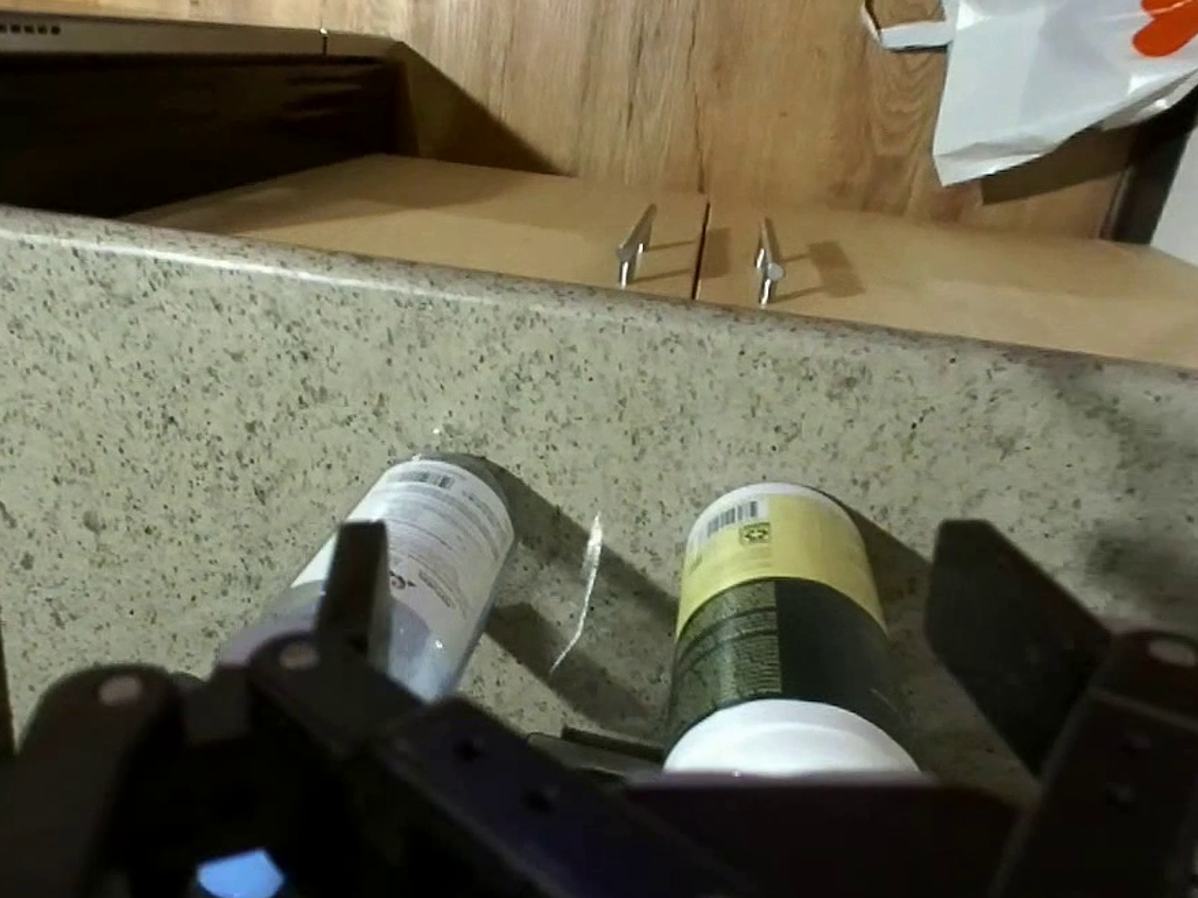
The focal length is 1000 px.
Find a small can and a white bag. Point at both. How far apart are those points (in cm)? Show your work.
Small can: pixel (785, 695), depth: about 31.3 cm
White bag: pixel (1082, 51), depth: about 93.3 cm
Difference across the image: about 65.4 cm
Depth difference = 93.3 - 31.3 = 62.0 cm
Total distance = sqrt(difference across the image^2 + depth difference^2) = sqrt(65.4^2 + 62.0^2) = 90.1 cm
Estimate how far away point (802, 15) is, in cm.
115.0
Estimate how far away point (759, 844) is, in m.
0.09
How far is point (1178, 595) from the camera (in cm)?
45.6
